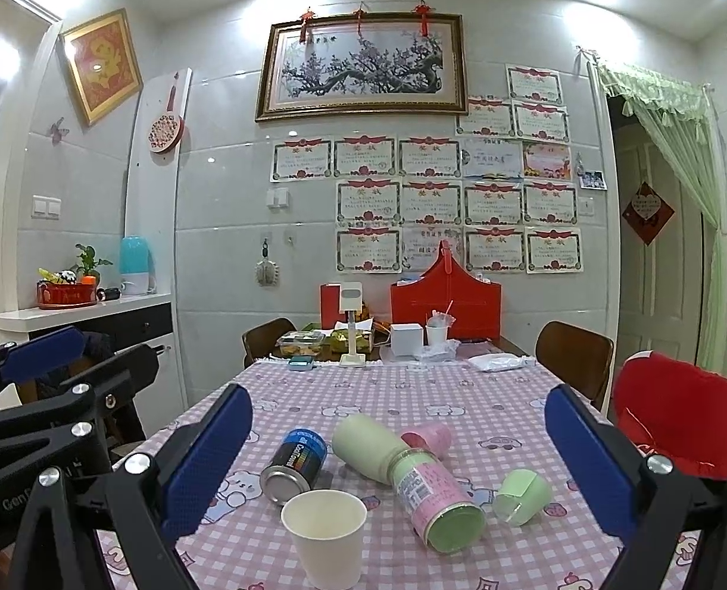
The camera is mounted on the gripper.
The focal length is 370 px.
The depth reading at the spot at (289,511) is 0.29 m.
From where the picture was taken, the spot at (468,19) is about 1.40 m away.
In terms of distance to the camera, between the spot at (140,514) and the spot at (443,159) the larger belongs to the spot at (443,159).
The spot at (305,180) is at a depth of 1.56 m.
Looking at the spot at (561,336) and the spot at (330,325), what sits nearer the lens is the spot at (561,336).
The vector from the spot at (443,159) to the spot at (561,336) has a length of 0.89 m.
